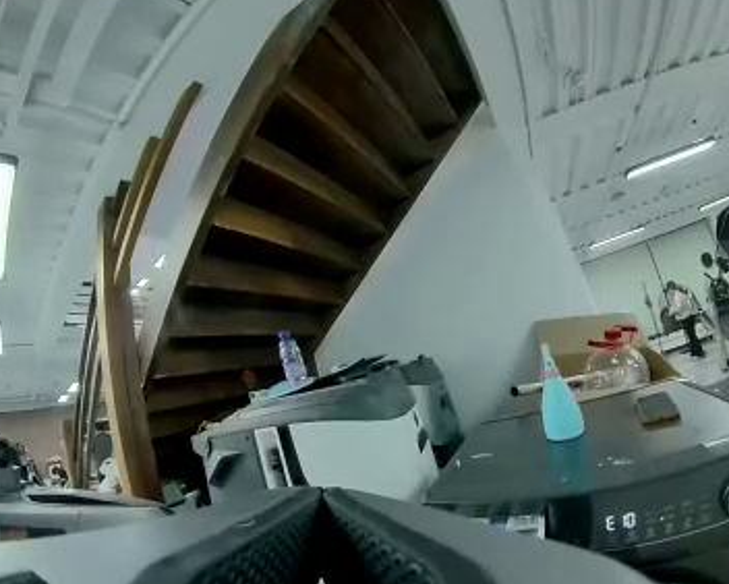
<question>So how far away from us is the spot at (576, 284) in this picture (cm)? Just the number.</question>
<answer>168.5</answer>
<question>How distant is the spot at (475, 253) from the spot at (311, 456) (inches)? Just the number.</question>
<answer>62.4</answer>
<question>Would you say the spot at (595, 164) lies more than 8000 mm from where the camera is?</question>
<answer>no</answer>
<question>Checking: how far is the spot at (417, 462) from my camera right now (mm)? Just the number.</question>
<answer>760</answer>
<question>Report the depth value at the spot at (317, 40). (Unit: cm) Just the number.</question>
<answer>101.1</answer>
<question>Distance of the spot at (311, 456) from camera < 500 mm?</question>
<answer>no</answer>
